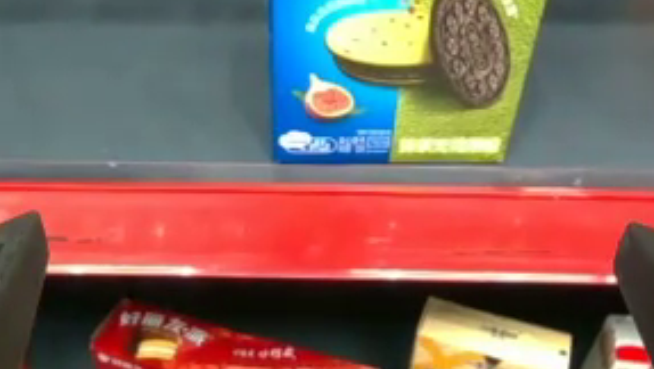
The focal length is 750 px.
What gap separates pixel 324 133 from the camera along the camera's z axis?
0.976 ft

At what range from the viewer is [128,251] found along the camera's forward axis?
0.305 metres

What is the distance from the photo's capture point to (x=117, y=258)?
305mm

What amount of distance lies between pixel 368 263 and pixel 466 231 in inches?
1.66

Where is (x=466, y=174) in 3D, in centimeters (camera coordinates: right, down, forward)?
(5.6, -0.4, 31.1)

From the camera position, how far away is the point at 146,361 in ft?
1.919

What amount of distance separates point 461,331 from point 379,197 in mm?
315

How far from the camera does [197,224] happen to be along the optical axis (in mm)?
303

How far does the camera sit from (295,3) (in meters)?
0.262

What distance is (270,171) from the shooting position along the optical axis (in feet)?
1.001

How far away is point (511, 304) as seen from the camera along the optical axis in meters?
0.666

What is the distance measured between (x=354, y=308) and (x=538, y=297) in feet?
0.569

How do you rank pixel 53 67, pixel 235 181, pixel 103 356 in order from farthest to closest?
pixel 103 356, pixel 53 67, pixel 235 181

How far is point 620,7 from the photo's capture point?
0.419 meters

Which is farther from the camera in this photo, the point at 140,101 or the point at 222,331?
the point at 222,331

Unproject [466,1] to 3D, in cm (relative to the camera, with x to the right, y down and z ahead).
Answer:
(4.7, -6.2, 26.7)

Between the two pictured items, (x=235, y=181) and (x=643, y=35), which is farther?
(x=643, y=35)

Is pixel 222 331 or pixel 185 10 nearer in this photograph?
pixel 185 10

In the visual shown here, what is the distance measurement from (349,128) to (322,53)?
0.115 feet

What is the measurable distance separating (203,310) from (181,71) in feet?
1.327

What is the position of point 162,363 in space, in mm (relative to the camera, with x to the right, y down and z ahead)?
(-132, 143, 582)

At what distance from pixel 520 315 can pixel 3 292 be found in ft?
1.984

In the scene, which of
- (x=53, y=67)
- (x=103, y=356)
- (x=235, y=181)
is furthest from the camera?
(x=103, y=356)
